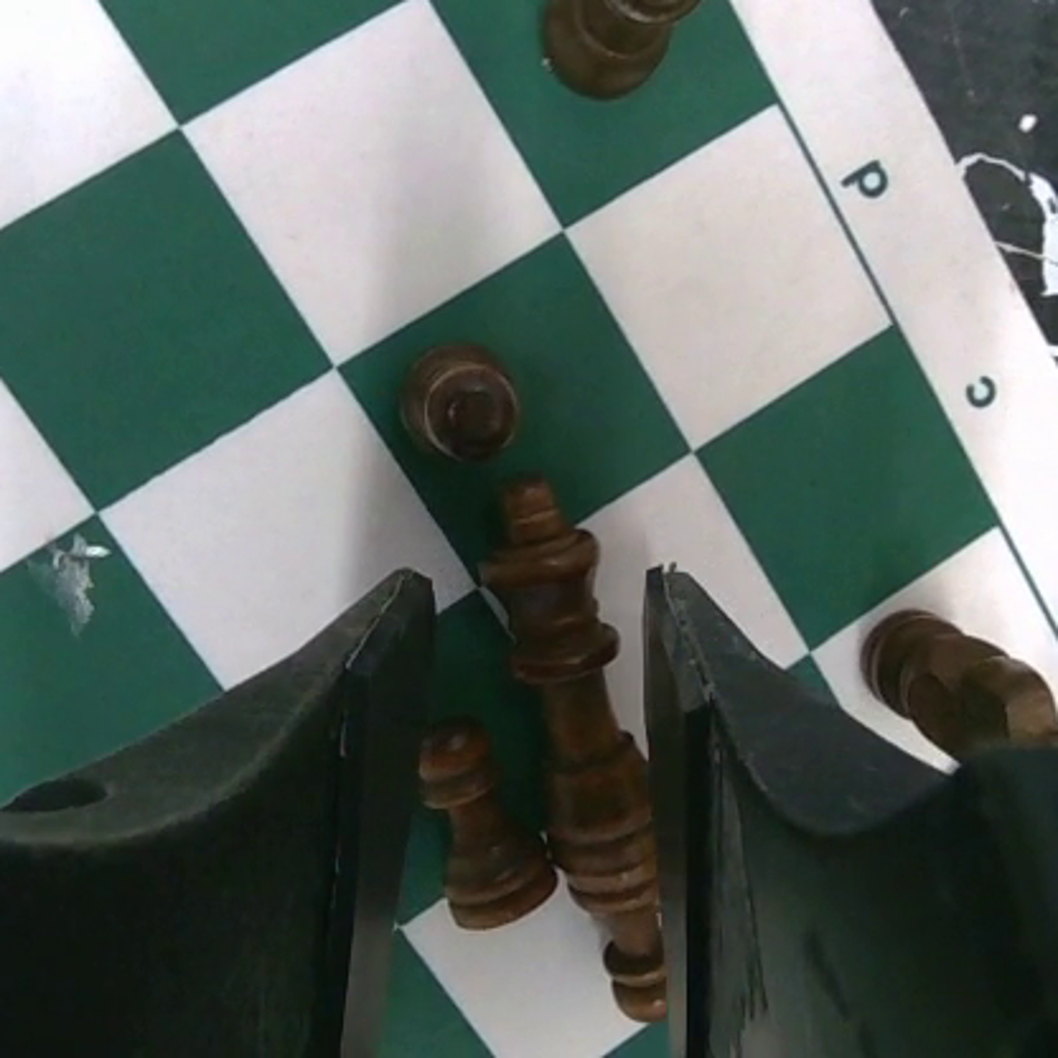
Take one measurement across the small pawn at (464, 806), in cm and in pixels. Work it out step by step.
Actual size ≈ 2.9 cm
Edges: (430, 730), (515, 918)
Apparent size = √((515 − 430)² + (918 − 730)²) = 206 px
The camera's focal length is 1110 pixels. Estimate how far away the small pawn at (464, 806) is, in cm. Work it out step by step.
Depth = focal length × actual size ÷ apparent size = 1110 × 2.9 ÷ 206 = 15.6 cm
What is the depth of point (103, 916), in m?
0.05
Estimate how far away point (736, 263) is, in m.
0.16
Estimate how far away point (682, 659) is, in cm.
10.8
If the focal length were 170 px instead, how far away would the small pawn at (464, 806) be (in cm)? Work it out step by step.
Depth = focal length × actual size ÷ apparent size = 170 × 2.9 ÷ 206 = 2.4 cm
